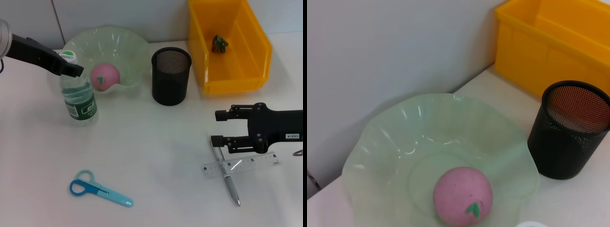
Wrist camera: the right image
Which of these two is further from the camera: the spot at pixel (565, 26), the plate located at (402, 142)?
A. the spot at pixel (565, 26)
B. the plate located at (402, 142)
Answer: A.
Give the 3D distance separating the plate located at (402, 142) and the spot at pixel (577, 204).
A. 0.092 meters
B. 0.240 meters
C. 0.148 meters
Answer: B.
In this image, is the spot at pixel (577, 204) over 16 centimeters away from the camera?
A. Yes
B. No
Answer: A.
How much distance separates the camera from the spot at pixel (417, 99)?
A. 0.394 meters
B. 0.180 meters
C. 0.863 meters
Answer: A.
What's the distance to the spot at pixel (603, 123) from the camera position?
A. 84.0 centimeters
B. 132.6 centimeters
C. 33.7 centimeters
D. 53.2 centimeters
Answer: C.
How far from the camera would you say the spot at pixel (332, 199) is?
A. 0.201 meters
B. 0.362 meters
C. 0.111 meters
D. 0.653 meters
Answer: B.
